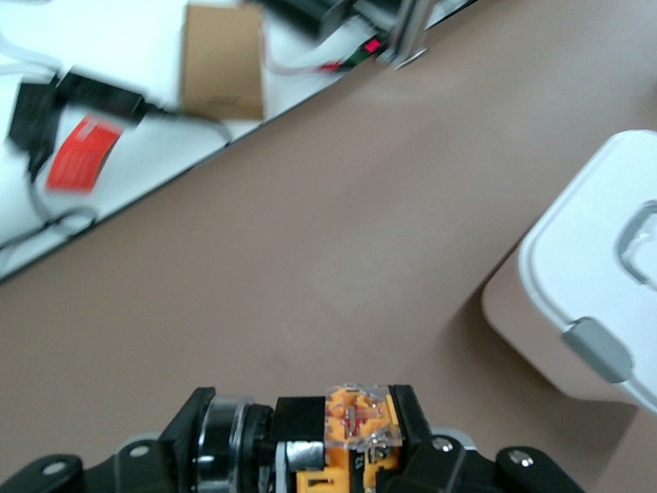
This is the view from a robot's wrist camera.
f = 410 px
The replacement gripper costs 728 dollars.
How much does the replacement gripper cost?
The replacement gripper costs 728 dollars.
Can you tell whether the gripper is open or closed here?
I can't tell for sure, because no fingertips are clearly visible in the photo.
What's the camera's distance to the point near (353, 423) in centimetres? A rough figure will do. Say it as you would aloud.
Twelve centimetres.
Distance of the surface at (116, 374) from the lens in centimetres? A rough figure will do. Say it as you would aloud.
Forty-five centimetres.
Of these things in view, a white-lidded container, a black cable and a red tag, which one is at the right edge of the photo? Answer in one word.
Container
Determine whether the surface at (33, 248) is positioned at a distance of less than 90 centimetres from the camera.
Yes.
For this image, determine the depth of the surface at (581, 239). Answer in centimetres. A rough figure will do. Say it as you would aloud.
Forty-three centimetres.
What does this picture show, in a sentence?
It shows a brownish surface with a white-lidded container on the right, black and orange robot-like hardware at the bottom, and cables, a red tag and a piece of cardboard on a white surface at the upper left.
